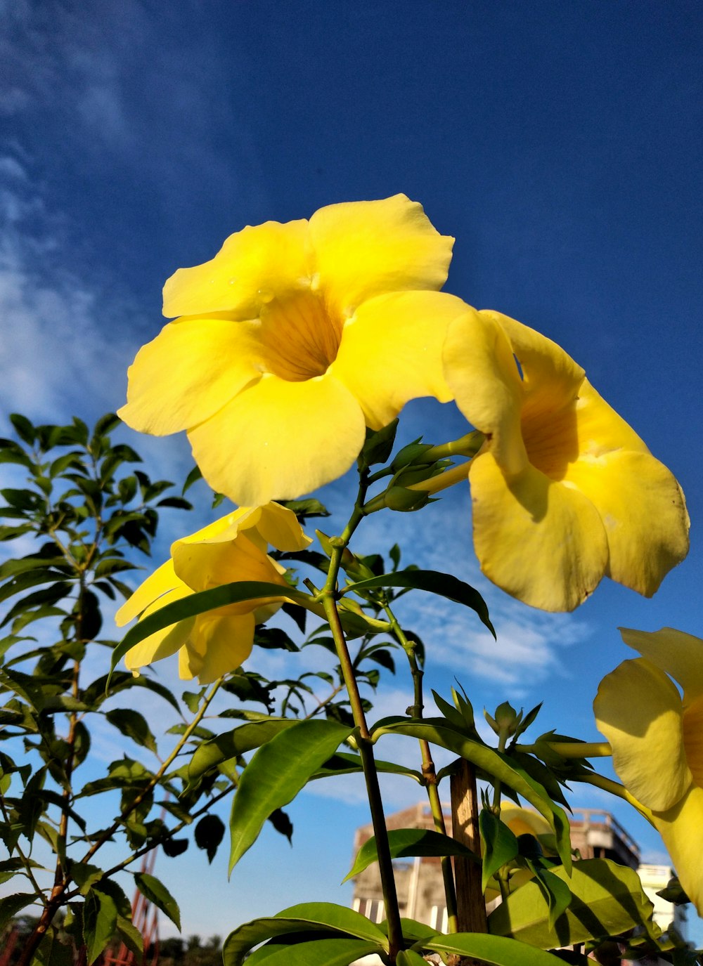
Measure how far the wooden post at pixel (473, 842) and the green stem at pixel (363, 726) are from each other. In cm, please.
approx. 8.3 cm
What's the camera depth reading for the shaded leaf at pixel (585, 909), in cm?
approx. 39.1 cm
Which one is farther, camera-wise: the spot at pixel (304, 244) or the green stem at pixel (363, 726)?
the spot at pixel (304, 244)
